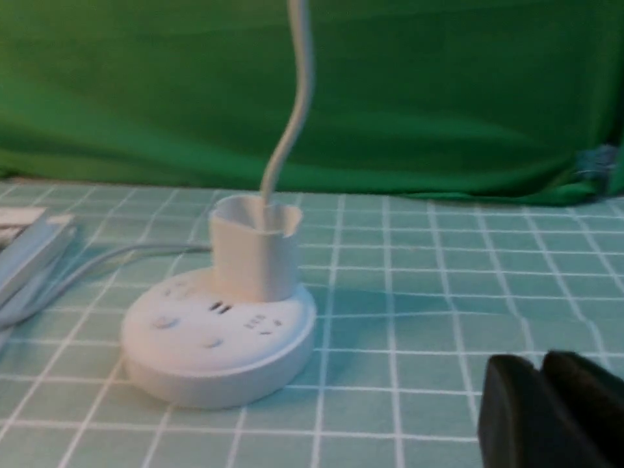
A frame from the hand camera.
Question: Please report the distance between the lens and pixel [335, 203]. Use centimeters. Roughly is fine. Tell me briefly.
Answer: Seen from the camera, pixel [335, 203] lies at a depth of 64 centimeters.

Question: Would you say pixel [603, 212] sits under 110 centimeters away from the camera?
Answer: Yes.

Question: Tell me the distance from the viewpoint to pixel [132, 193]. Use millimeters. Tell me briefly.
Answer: The camera sees pixel [132, 193] at a depth of 671 millimeters.

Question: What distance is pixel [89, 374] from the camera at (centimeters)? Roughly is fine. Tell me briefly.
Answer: Measured from the camera, pixel [89, 374] is 40 centimeters away.

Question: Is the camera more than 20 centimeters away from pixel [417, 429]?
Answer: Yes.

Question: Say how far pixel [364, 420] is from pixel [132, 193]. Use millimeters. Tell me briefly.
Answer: Going straight from pixel [364, 420] to pixel [132, 193] covers 420 millimeters.

